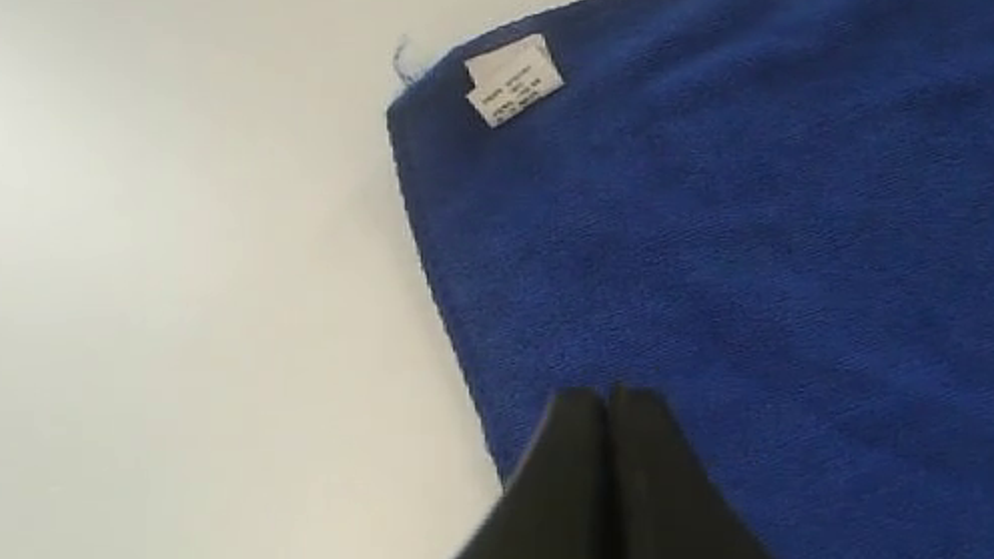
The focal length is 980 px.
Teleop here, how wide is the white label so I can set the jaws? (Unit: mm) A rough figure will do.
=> 28 mm
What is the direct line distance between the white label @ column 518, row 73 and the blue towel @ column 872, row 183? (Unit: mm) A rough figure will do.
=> 109 mm
